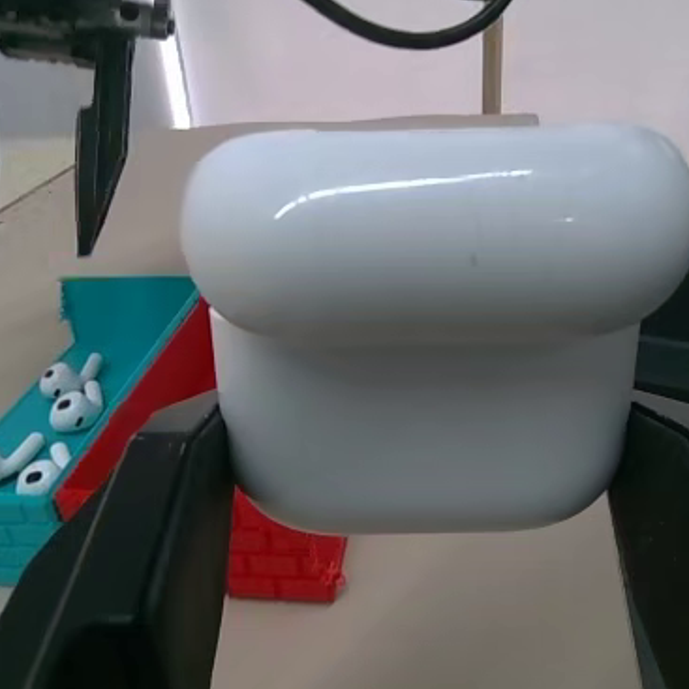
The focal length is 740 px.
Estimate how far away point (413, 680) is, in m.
0.17
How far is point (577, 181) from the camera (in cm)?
6.8
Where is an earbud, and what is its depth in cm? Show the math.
Position in the image: (59, 380)
Endpoints: (40, 386), (101, 363)
Apparent size = √((101 − 40)² + (386 − 363)²) = 65 px
Physical size ≈ 2.7 cm
Depth = focal length × physical size ÷ apparent size = 740 × 2.7 ÷ 65 = 30.7 cm
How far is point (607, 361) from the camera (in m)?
0.08
